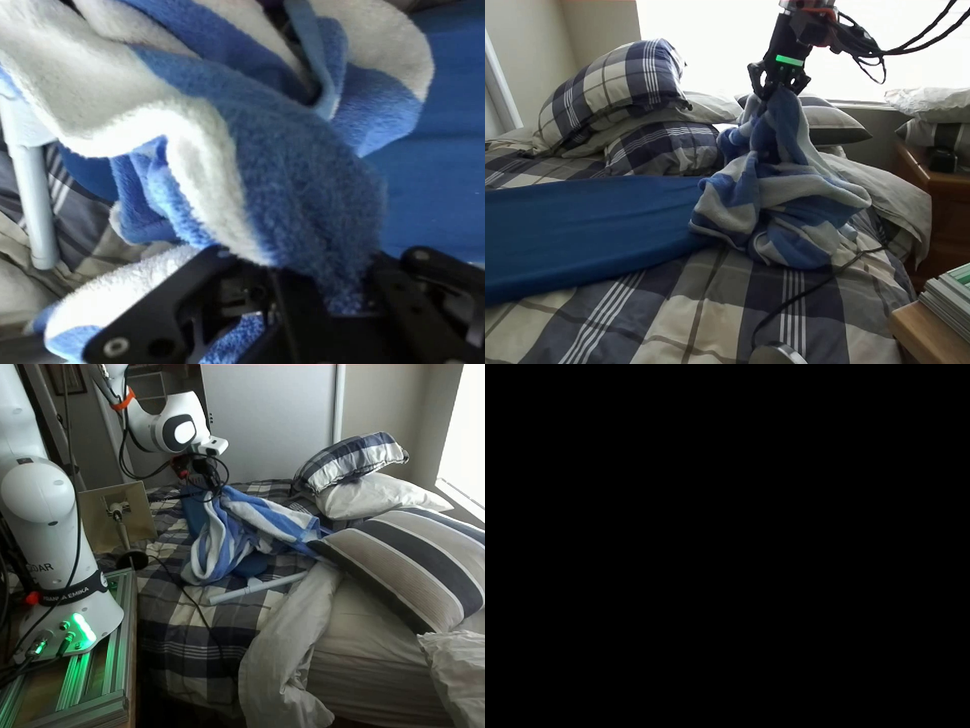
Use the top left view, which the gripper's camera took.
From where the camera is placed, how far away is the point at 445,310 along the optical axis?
0.113 meters

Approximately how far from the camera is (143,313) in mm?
94

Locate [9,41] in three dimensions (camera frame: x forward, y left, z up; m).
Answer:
(0.150, 0.094, 0.057)

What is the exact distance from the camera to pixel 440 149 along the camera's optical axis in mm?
470

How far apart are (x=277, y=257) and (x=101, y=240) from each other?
398 mm

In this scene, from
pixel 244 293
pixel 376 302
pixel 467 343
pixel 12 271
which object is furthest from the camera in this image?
pixel 12 271

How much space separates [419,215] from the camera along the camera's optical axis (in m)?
0.494

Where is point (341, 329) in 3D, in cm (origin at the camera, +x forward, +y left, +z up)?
(8.9, -2.4, -3.5)

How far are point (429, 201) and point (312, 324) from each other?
1.535 ft

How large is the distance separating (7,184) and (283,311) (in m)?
0.421

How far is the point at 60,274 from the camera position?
47.5 cm

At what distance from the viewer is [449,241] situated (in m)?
0.514

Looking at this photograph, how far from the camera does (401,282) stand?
0.100 metres

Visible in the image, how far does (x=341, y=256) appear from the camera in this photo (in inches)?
4.56

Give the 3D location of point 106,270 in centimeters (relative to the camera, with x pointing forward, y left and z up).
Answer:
(48.2, 17.8, -11.6)

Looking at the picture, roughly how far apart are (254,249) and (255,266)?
1.4 cm

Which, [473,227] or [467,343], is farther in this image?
[473,227]

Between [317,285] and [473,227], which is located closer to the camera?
[317,285]

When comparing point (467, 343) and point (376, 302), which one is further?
point (376, 302)

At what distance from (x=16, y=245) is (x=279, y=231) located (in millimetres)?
436

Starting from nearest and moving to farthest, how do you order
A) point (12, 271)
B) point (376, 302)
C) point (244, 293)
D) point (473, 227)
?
point (376, 302) < point (244, 293) < point (12, 271) < point (473, 227)

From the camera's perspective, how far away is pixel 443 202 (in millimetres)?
493
